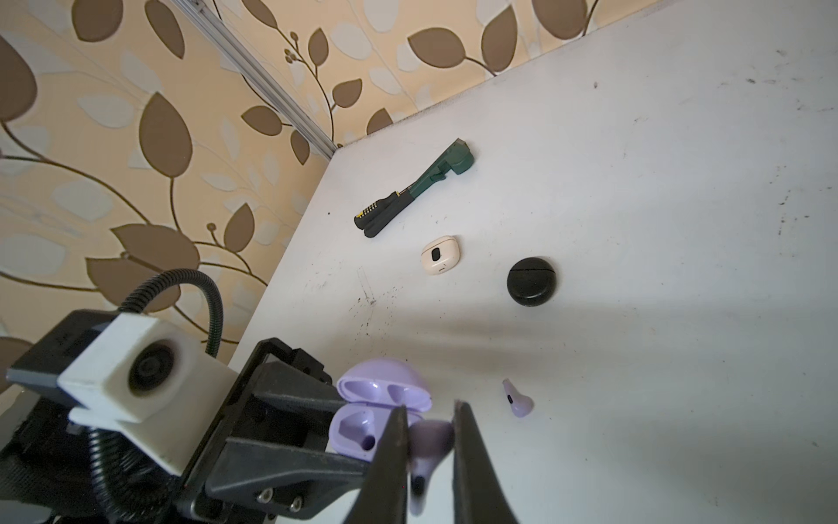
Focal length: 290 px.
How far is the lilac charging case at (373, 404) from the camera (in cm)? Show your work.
Real span ≈ 5.0 cm
Opposite edges: (329, 439), (415, 371)
Apparent span = √((415 − 329)² + (439 − 371)²) = 110 px
Distance = focal length × real span ÷ apparent span = 290 × 5.0 ÷ 110 = 13.2 cm
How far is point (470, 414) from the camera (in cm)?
8.4
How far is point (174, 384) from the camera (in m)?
0.13
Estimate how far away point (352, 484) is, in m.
0.15
